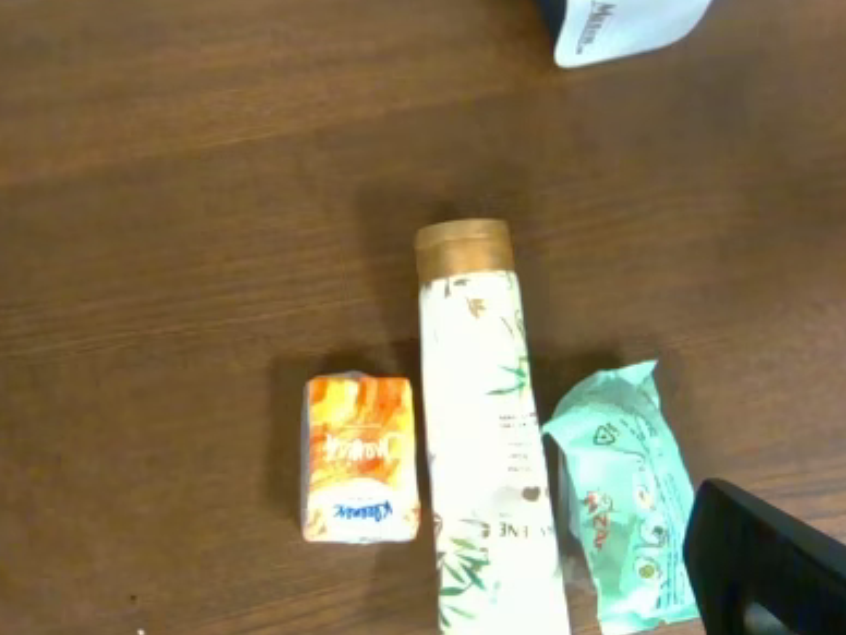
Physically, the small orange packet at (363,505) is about 77 mm in length.
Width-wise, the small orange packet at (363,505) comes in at 52 mm.
